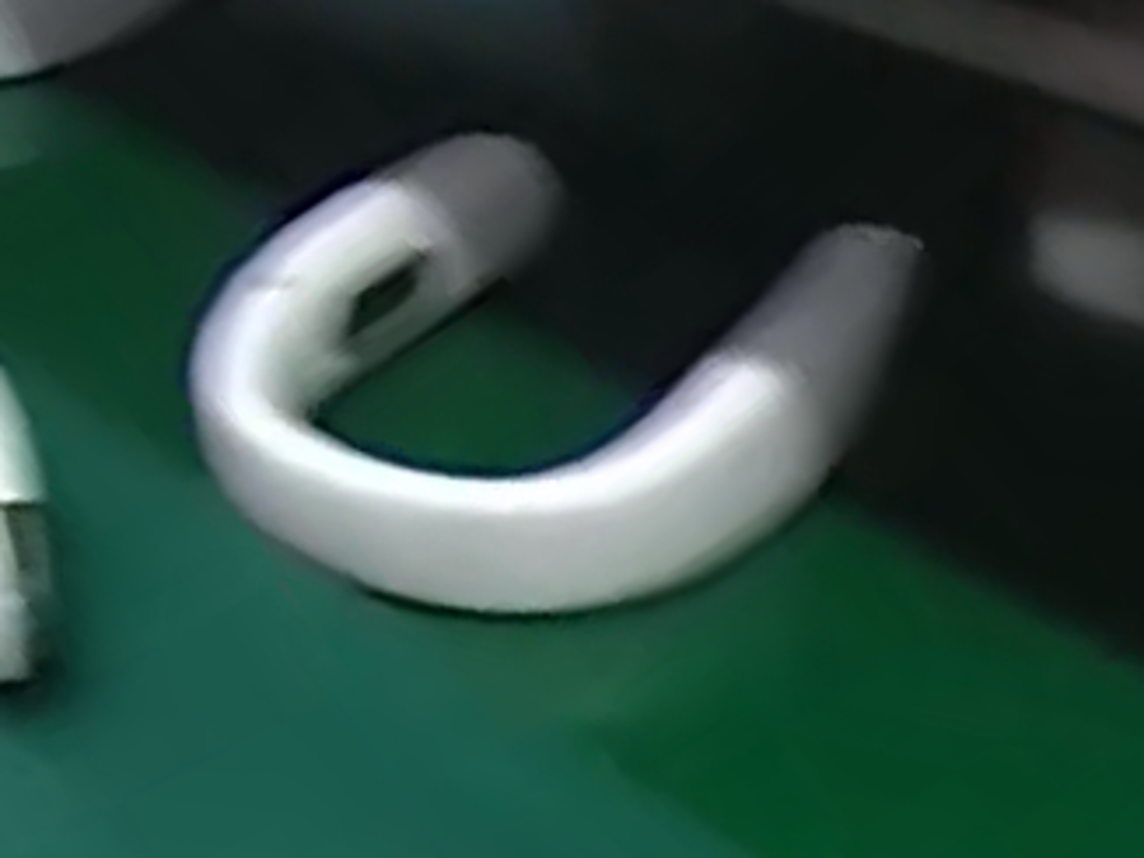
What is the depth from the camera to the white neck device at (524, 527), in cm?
73.7
